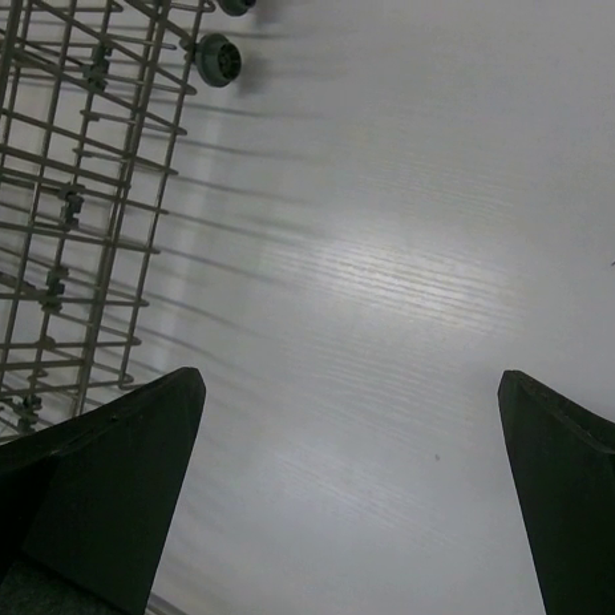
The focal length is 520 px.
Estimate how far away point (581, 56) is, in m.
0.30
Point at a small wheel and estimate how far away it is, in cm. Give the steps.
Position in the image: (215, 60)
Endpoints: (194, 60), (241, 60)
Apparent span = 241 - 194 = 47 px
Actual span ≈ 3.4 cm
Distance from the camera = focal length · actual span / apparent span = 520 · 3.4 / 47 = 37.6 cm
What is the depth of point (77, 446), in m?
0.09
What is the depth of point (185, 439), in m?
0.14
